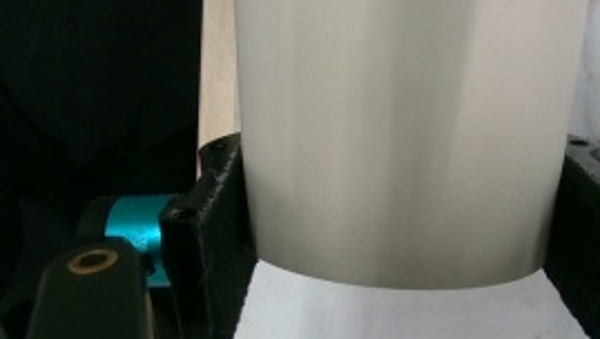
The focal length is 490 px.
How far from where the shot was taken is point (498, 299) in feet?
0.596

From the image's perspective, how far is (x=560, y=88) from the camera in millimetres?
76

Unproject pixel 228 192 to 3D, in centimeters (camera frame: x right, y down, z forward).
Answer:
(-1.2, 0.4, 8.8)

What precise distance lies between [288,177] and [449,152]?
0.026m

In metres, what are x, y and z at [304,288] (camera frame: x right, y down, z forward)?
(0.002, 0.047, 0.191)

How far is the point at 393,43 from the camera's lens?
0.069 metres

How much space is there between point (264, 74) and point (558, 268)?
66mm

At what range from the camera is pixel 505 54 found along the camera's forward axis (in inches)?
2.74

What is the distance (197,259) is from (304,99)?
30 millimetres

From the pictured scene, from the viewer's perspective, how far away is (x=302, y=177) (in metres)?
0.079

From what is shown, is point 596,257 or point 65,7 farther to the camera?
point 65,7

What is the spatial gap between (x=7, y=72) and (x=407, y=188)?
1.038 ft

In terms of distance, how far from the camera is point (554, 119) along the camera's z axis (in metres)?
0.077

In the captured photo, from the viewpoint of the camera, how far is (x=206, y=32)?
0.210 m

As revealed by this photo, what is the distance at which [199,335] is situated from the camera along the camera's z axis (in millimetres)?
81

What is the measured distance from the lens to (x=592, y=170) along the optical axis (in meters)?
0.081

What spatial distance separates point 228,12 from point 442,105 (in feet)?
0.522

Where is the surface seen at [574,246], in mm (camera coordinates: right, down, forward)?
(50, 14, 83)

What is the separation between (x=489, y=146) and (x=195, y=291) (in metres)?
0.051

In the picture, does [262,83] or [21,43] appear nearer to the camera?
[262,83]

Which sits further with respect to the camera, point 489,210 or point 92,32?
point 92,32
